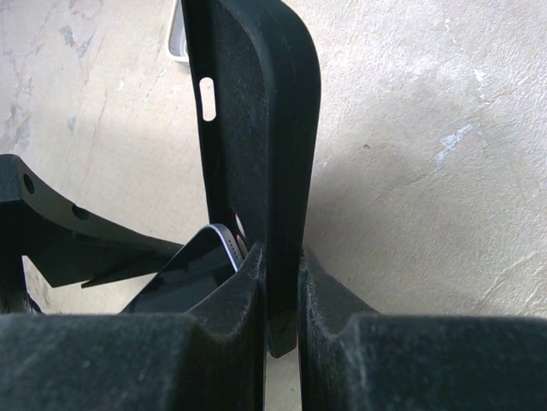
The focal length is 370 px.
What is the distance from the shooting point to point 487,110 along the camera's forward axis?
5.50 inches

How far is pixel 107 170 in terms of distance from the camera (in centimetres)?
30.5

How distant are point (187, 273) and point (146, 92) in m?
0.158

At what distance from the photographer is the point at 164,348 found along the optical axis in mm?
34

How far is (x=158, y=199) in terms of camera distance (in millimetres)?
261

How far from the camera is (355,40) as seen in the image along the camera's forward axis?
177 mm

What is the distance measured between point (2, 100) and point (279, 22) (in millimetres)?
528

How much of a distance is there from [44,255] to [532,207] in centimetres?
19.7

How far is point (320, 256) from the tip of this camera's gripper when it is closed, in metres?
0.036

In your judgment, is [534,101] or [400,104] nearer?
[534,101]

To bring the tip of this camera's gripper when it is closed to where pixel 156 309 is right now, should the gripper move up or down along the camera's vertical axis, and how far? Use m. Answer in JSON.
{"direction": "down", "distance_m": 0.036}

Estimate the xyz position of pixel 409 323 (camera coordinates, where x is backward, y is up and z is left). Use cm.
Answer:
(-3.4, -1.1, -1.3)

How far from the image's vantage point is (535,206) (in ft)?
0.419

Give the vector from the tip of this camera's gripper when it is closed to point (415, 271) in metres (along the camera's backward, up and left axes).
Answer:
(-0.002, -0.009, -0.055)

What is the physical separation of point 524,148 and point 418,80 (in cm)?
5.1

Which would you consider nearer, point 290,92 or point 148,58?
point 290,92

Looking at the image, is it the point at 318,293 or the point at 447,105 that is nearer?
the point at 318,293

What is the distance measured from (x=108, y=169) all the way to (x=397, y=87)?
236mm

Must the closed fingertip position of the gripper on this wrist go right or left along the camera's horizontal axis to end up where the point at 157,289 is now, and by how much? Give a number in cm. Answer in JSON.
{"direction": "left", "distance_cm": 6.4}

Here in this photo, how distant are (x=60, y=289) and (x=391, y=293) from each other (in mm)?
306

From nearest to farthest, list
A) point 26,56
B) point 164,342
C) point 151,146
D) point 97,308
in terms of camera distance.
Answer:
point 164,342
point 151,146
point 97,308
point 26,56

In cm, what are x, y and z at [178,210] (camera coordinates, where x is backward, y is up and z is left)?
(-24.7, -0.3, 6.2)

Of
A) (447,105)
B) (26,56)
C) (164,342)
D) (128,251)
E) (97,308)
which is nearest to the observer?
(164,342)

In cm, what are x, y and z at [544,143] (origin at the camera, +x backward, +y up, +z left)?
(-12.8, 2.2, -9.6)

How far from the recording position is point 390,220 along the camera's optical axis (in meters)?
0.160

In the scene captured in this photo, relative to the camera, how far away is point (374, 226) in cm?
16.4

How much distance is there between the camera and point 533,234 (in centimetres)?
12.7
